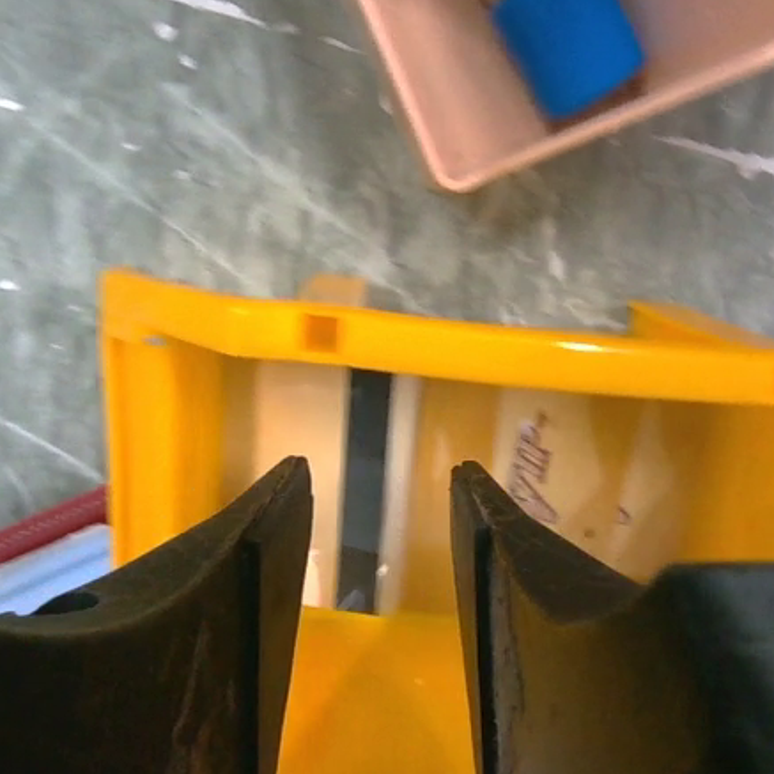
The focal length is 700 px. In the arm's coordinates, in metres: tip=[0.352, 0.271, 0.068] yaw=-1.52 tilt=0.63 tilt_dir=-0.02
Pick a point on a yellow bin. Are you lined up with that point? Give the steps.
Yellow bin: pixel (686, 436)
Where the gripper would land if it went straight down: (386, 395)
Offset right in the picture: about 0.088 m
Offset up in the picture: about -0.013 m
Picture right, in the arm's axes = (cos(yaw), sin(yaw)) = (cos(-1.52), sin(-1.52)) = (0.051, -0.999)
Picture up, in the arm's axes = (-sin(yaw), cos(yaw)) = (0.999, 0.051)
Move = offset right * picture right + offset up * picture up = 0.088 * (0.051, -0.999) + (-0.013) * (0.999, 0.051) = (-0.008, -0.089) m
Target = tip + move = (0.352, 0.271) + (-0.008, -0.089) = (0.344, 0.182) m
Length of the move = sqrt((-0.008)^2 + (-0.089)^2) = 0.089 m
Lined up (within 0.02 m)? 0.089 >= 0.02, so no
